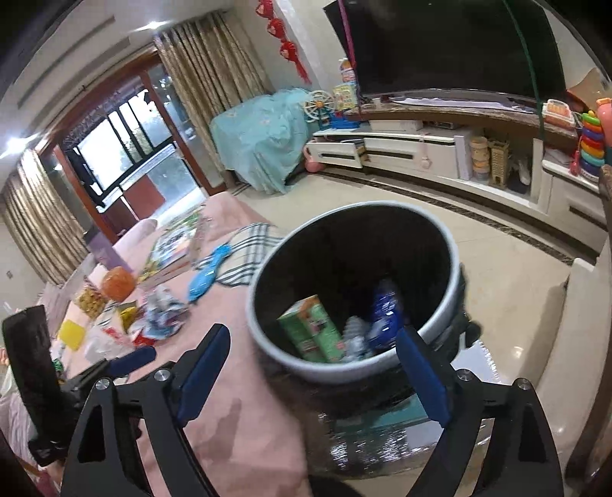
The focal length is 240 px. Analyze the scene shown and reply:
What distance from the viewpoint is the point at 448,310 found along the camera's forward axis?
5.50 inches

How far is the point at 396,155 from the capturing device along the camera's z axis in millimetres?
1106

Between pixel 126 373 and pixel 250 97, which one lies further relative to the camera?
pixel 250 97

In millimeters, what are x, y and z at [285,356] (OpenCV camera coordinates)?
(-19, 68, 161)

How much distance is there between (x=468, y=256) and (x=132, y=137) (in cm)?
442.8

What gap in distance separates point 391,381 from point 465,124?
1024 mm

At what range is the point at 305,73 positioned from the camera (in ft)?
4.949

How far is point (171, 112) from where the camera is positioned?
1.919 meters

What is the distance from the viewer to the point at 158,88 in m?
1.665

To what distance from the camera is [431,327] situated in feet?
0.435

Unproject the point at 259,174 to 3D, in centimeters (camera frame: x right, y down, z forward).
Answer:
(-39.9, -67.9, 171.1)

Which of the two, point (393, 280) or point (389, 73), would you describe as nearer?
point (393, 280)

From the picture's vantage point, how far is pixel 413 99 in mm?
912

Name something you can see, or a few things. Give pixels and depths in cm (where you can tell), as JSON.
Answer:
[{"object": "blue plastic bag", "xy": [384, 309], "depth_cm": 26.8}, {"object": "round trash bin", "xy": [451, 275], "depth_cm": 15.1}, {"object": "green milk carton", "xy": [310, 329]}]

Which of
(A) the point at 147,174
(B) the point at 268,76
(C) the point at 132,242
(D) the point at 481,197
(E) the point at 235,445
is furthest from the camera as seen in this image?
(A) the point at 147,174

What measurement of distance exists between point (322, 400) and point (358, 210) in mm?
208

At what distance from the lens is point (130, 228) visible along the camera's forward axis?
3.064 m

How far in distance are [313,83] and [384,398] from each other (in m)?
2.123
